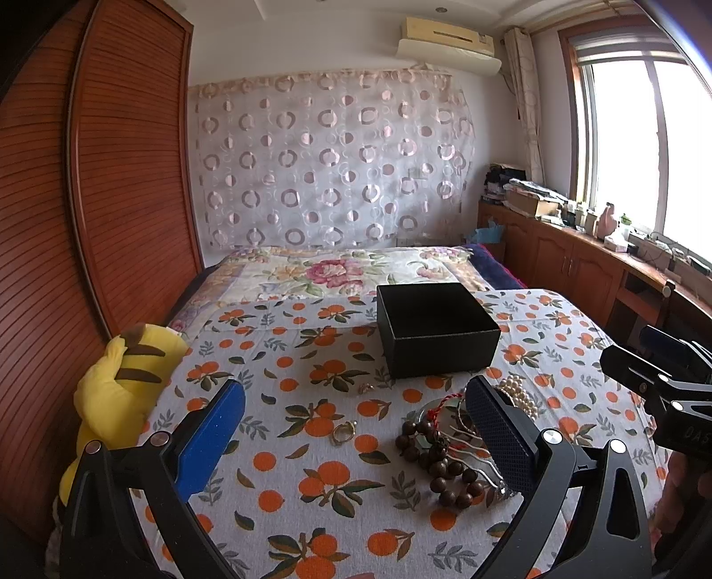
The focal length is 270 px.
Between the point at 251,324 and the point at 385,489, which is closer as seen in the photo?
the point at 385,489

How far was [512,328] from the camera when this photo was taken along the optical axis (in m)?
0.37

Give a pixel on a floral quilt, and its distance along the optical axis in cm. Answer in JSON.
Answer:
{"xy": [342, 271], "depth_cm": 126.3}

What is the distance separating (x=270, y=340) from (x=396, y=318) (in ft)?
0.59

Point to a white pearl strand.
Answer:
(516, 393)

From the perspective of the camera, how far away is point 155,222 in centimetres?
83.0

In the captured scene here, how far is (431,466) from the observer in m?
0.19

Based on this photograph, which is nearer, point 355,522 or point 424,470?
point 355,522

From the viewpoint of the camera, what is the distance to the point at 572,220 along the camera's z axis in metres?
1.38

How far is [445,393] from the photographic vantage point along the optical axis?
10.77 inches

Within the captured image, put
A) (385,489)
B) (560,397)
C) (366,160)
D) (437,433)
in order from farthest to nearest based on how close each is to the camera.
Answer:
(366,160) → (560,397) → (437,433) → (385,489)

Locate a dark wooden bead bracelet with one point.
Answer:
(438, 463)

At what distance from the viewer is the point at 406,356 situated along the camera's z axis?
0.917 feet

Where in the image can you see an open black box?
(438, 334)

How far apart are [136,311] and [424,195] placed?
2095mm

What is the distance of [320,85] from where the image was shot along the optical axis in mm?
1591

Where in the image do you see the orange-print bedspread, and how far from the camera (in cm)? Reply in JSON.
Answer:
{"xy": [311, 480], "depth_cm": 19.0}

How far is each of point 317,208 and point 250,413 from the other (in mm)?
2020

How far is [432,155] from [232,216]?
169.9 cm

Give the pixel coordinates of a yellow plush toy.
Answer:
(118, 392)

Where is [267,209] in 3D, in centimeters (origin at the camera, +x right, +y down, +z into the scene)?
(-70.5, -75.4, 202.3)

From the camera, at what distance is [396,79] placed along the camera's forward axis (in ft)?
5.24

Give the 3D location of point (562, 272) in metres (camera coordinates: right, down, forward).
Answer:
(1.228, -0.182, 1.280)
